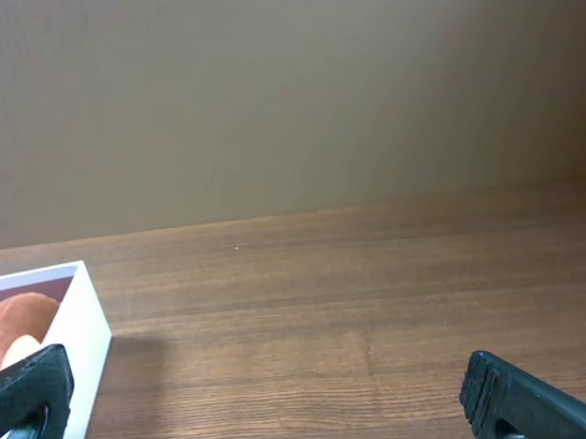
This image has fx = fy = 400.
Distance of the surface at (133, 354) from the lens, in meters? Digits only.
0.379
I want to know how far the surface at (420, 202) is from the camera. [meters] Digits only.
0.621
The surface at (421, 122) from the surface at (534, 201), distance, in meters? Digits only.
0.195
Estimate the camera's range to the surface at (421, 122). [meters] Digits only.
0.594
